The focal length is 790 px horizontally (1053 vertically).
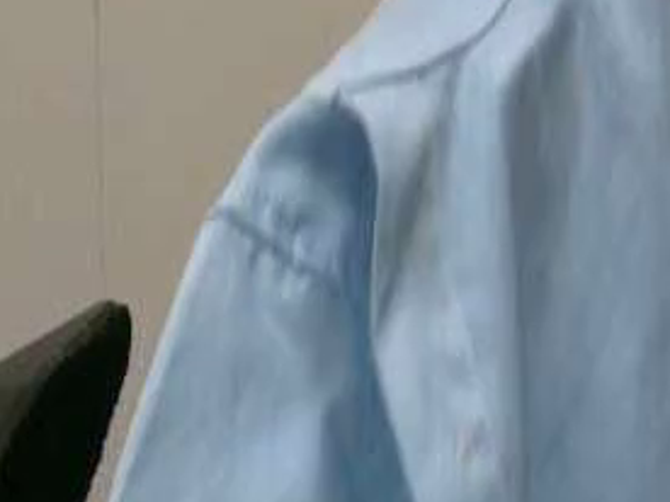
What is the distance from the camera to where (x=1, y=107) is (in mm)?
567

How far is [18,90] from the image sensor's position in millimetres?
573

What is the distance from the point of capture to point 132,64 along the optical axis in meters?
0.610

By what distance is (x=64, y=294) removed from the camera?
57.2 cm

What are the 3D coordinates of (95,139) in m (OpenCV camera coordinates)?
(-0.174, -0.060, 0.592)

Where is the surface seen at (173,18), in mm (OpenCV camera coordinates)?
(-124, -133, 629)

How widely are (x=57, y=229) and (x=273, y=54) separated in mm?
204

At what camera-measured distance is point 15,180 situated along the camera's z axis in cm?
56.6

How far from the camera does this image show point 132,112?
0.606 m

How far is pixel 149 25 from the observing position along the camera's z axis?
619 millimetres

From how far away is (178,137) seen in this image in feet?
2.035

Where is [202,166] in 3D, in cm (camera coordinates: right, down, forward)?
(-10.2, -4.8, 62.6)

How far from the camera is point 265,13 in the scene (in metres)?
0.664
